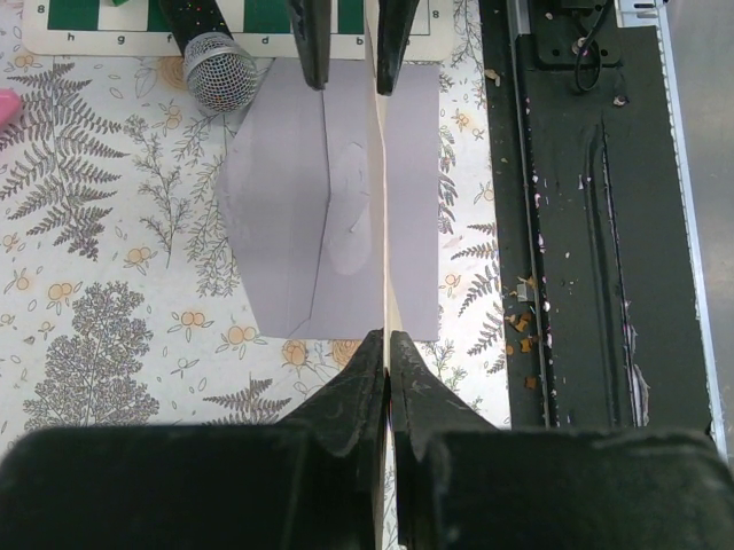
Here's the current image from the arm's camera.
How far into the scene is the surface at (288, 252), counting from the camera?
[A] 22.6 in
[B] 14.5 in
[C] 6.0 in
[D] 9.3 in
[B] 14.5 in

Is the surface at (702, 409) more distant from the camera than 31 in?
[A] Yes
[B] No
[B] No

closer one? the surface at (637, 287) / the surface at (118, 503)
[A] the surface at (637, 287)
[B] the surface at (118, 503)
[B] the surface at (118, 503)

How far back from the lens is the surface at (204, 61)?
[A] 13.4 in
[B] 24.8 in
[A] 13.4 in

Find the distance between the surface at (204, 61) and the surface at (643, 293).
[A] 14.1 in
[B] 127.0 in
[C] 61.1 in
[D] 29.4 in
[A] 14.1 in

I'd like the distance from the camera to the surface at (246, 313).
[A] 41.8 in
[B] 24.4 in
[C] 14.3 in
[D] 8.4 in
[C] 14.3 in

Depth estimate for the surface at (643, 293), please.
[A] 14.3 in
[B] 7.2 in
[A] 14.3 in

